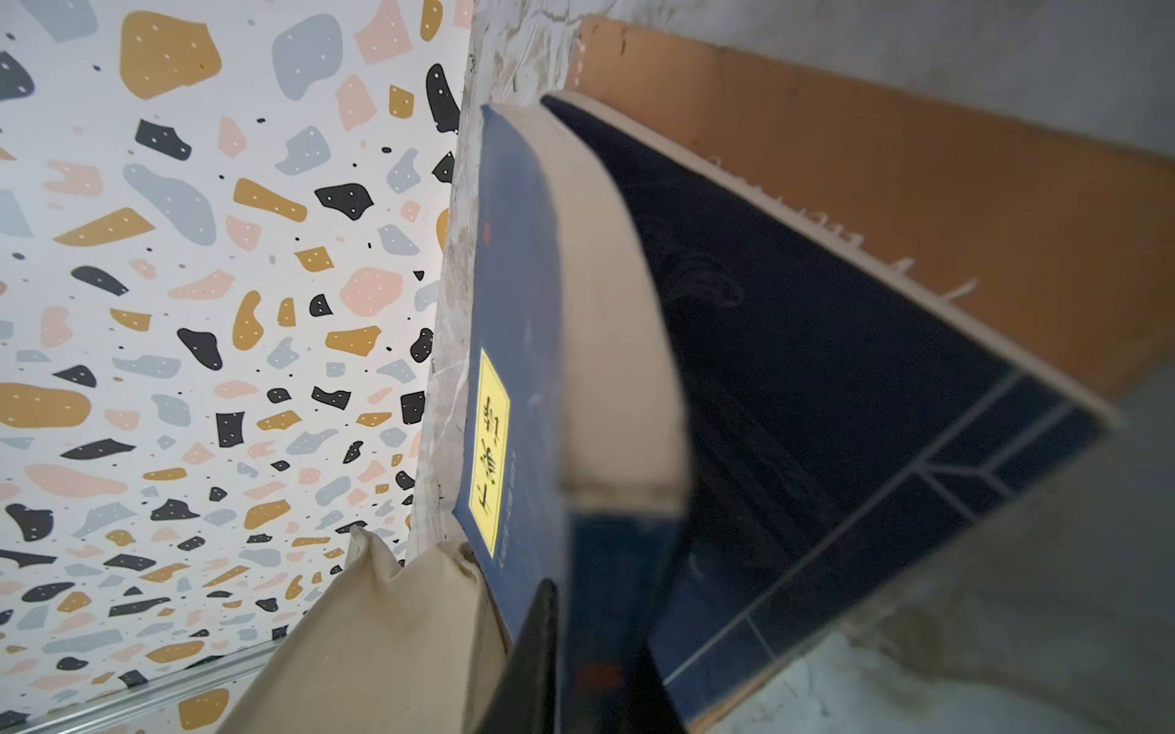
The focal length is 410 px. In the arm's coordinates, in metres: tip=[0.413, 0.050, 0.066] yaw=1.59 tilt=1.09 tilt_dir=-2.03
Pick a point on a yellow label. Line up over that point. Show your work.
Yellow label: at (491, 455)
Where the gripper would land: (731, 547)
Offset right in the picture ≈ -0.065 m
Offset up in the picture ≈ 0.016 m
Picture right, in the arm's axes = (cos(yaw), sin(yaw)) = (cos(1.59), sin(1.59)) = (-0.019, 1.000)
Picture up, in the arm's axes = (-sin(yaw), cos(yaw)) = (-1.000, -0.019)
Move = offset right × picture right + offset up × picture up = -0.065 × (-0.019, 1.000) + 0.016 × (-1.000, -0.019) = (-0.015, -0.065) m
New position = tip + move = (0.413, 0.050) + (-0.015, -0.065) = (0.398, -0.015) m
Length of the move = √((-0.015)² + (-0.065)²) = 0.067 m
Lined up before the move (within 0.02 m)? 0.067 ≥ 0.02, so no
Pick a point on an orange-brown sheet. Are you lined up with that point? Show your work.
Orange-brown sheet: at (891, 191)
Where the gripper would land: (731, 547)
Offset right in the picture ≈ 0.045 m
Offset up in the picture ≈ 0.079 m
Picture right, in the arm's axes = (cos(yaw), sin(yaw)) = (cos(1.59), sin(1.59)) = (-0.019, 1.000)
Picture up, in the arm's axes = (-sin(yaw), cos(yaw)) = (-1.000, -0.019)
Move = offset right × picture right + offset up × picture up = 0.045 × (-0.019, 1.000) + 0.079 × (-1.000, -0.019) = (-0.080, 0.043) m
New position = tip + move = (0.413, 0.050) + (-0.080, 0.043) = (0.333, 0.093) m
Length of the move = √((-0.080)² + 0.043²) = 0.091 m
Lined up (within 0.02 m)? 0.091 ≥ 0.02, so no
